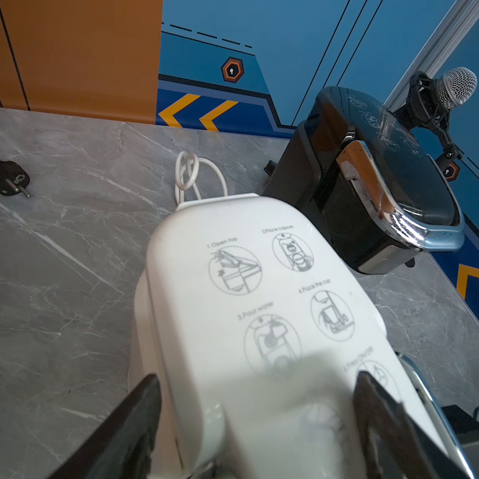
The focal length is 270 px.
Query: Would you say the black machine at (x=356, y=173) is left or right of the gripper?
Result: Right.
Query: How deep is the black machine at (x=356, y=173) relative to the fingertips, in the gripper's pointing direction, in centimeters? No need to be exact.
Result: ~17 cm.
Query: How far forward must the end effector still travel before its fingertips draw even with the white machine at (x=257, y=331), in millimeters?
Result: ~12 mm.
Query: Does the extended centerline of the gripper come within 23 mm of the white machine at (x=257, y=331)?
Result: Yes.
